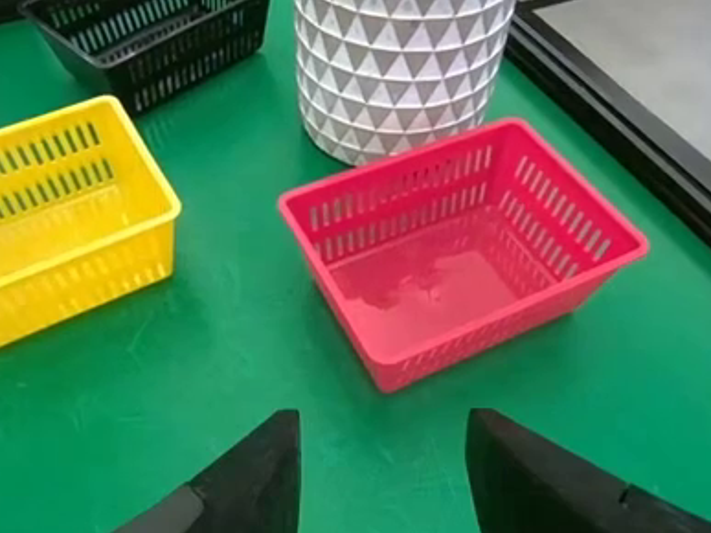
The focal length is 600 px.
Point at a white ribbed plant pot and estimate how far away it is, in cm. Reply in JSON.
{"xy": [399, 54], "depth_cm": 31.5}
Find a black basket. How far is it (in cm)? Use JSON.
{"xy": [206, 35], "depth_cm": 41.0}
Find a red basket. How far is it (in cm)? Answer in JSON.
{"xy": [463, 238], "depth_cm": 35.5}
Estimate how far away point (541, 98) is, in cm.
43.3
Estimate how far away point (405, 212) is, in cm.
34.0
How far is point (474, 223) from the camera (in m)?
0.36
